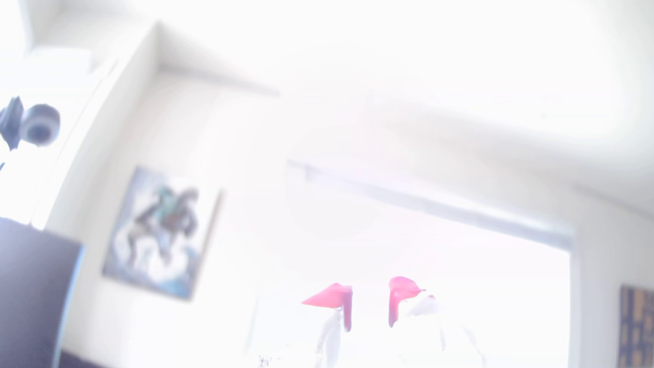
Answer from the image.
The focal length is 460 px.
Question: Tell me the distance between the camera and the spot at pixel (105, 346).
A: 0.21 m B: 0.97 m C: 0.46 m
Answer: B

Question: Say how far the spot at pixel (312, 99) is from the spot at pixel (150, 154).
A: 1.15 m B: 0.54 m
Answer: B

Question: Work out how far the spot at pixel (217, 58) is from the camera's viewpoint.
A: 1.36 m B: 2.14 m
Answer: A

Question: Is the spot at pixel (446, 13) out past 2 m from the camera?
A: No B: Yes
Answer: A

